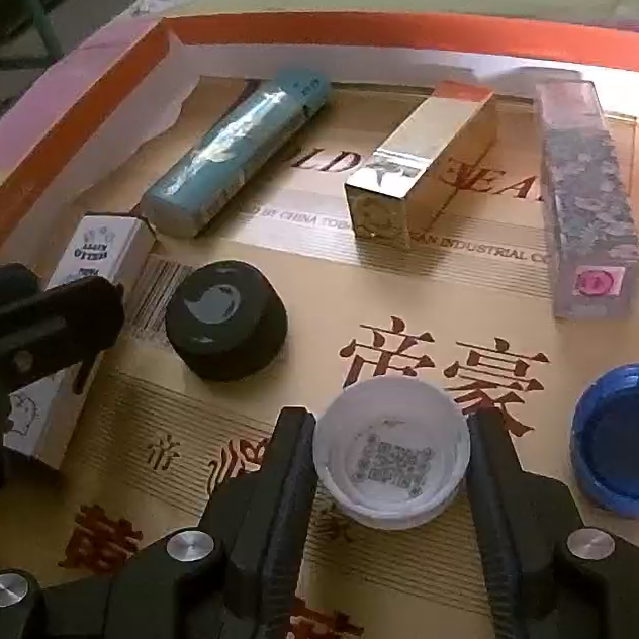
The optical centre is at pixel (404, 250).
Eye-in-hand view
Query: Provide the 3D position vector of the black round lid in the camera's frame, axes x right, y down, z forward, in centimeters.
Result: (-4.1, 1.2, 14.6)
